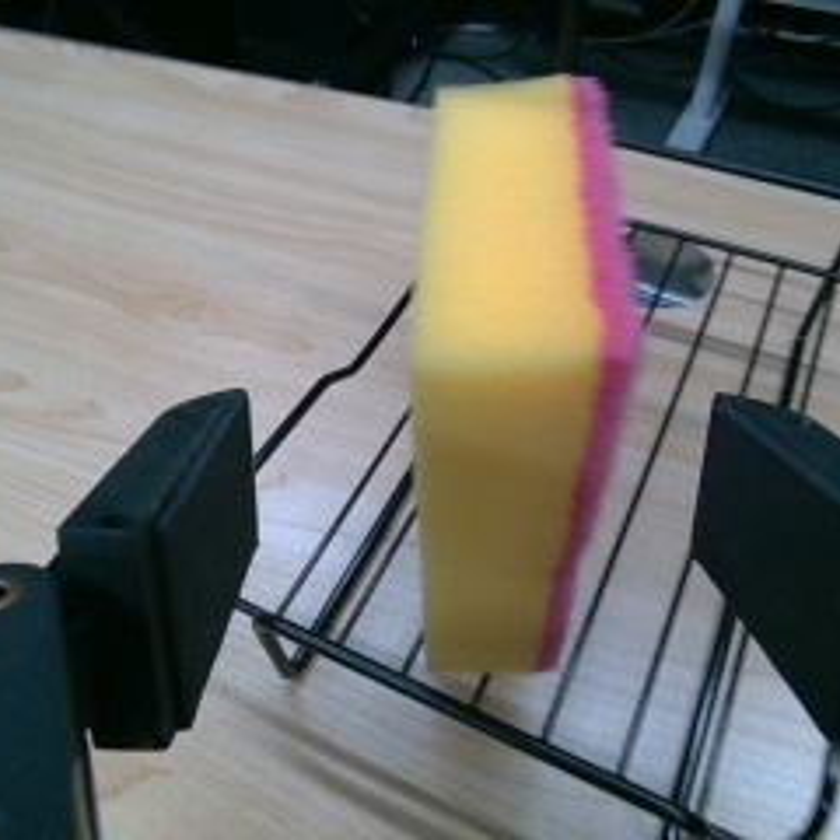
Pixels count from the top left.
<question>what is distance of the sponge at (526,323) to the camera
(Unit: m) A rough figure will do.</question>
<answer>0.10 m.</answer>
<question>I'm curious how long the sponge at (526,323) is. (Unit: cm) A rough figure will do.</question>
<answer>12 cm.</answer>
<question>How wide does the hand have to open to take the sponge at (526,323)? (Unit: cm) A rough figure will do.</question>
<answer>3 cm.</answer>
